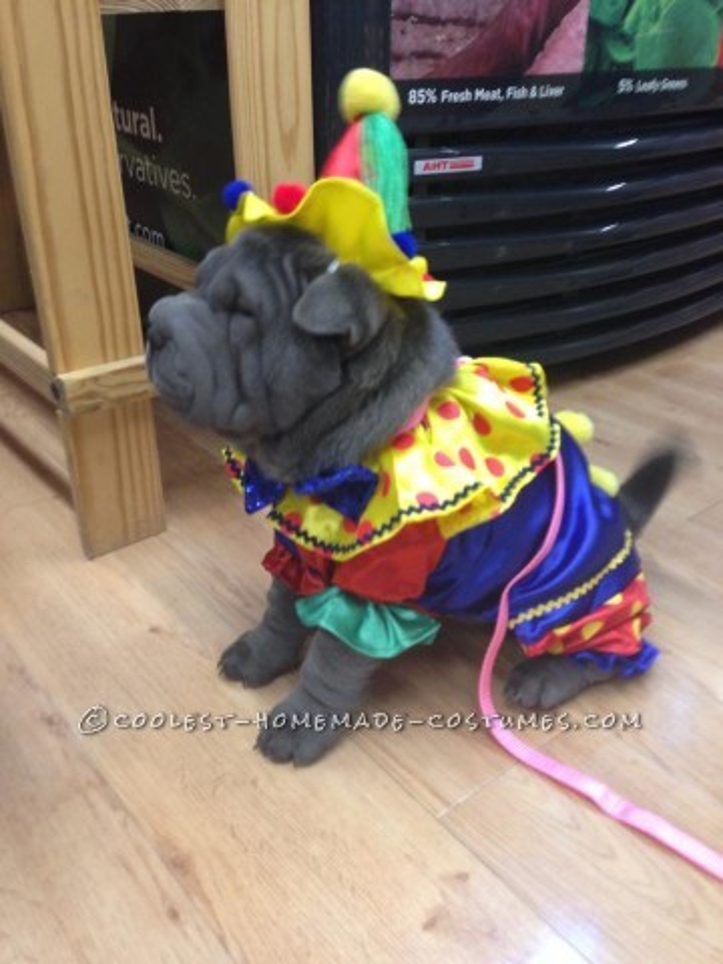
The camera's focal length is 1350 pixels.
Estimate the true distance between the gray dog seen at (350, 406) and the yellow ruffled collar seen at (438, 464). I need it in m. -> 0.063 m
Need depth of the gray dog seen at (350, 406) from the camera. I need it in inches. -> 31.0 in
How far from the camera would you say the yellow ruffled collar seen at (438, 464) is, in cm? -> 80.0 cm
